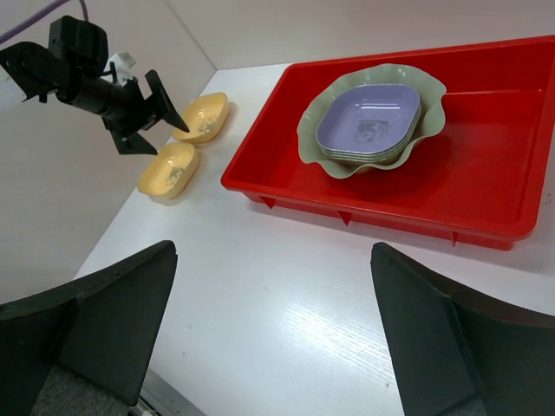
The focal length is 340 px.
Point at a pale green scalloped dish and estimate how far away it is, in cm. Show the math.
Location: (430, 88)
Opposite edges: (298, 134), (442, 106)
Size in the image = √((442 - 298)² + (134 - 106)²) = 147 px
Real size ≈ 21.4 cm
Distance = focal length × real size / size in the image = 340 × 21.4 / 147 = 49.5 cm
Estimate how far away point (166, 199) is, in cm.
74.3
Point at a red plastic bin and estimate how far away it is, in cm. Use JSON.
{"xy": [469, 185], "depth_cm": 44.6}
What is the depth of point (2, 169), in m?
0.628
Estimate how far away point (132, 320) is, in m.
0.108
